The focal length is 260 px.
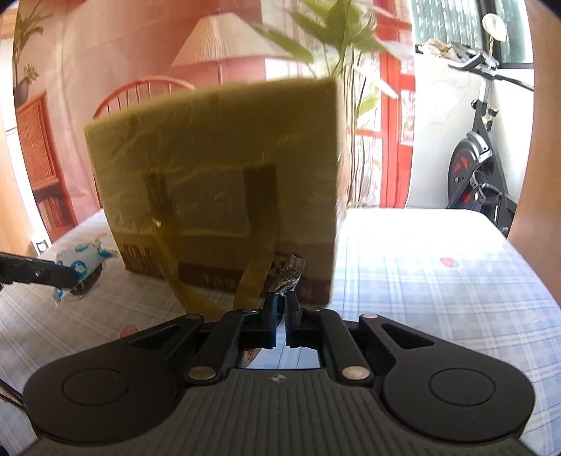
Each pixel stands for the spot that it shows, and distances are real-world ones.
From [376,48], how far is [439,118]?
1.067 m

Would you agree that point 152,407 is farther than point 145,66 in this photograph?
No

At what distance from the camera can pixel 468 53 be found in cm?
78.0

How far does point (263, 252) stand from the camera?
0.778ft

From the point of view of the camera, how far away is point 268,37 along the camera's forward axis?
47.5 cm

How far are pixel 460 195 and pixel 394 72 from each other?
901 mm

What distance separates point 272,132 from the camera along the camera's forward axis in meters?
0.186

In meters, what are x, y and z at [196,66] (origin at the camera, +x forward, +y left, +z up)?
(0.498, 0.192, 0.386)

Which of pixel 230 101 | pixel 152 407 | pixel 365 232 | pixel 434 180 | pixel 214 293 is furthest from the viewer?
pixel 434 180

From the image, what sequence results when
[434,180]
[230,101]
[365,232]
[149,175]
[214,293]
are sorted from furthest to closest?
[434,180] > [365,232] > [214,293] > [149,175] > [230,101]

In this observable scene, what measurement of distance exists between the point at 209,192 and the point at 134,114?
109 millimetres

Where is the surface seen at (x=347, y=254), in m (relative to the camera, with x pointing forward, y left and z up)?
(0.343, -0.092, -0.029)

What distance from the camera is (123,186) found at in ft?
0.826

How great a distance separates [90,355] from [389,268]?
0.318 m

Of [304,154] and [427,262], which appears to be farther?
[427,262]

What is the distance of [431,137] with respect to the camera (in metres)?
1.305

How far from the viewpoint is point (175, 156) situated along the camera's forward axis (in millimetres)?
215

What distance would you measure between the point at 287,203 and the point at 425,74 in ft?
5.033

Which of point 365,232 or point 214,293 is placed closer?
point 214,293

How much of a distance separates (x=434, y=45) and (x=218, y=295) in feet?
5.705

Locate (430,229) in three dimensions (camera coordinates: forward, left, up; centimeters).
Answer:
(38.1, -24.9, 0.5)

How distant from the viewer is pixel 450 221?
400 mm

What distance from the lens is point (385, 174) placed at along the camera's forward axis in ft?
2.107
